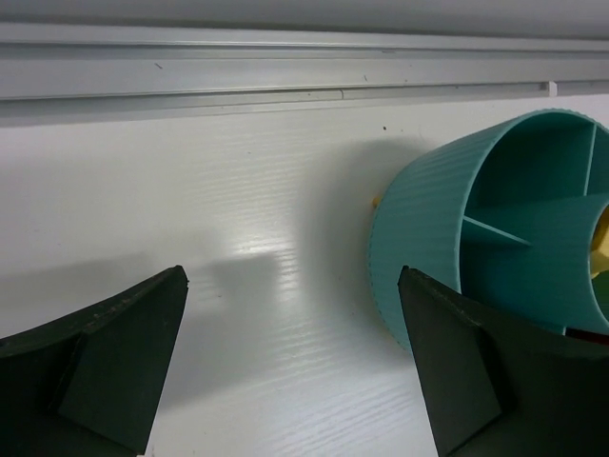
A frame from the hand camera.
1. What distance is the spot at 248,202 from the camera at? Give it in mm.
215
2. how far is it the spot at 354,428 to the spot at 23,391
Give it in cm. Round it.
21
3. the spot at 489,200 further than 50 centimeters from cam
no
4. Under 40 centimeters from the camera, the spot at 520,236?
yes
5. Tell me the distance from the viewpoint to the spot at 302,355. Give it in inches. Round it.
9
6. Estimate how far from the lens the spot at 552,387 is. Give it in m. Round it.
0.06
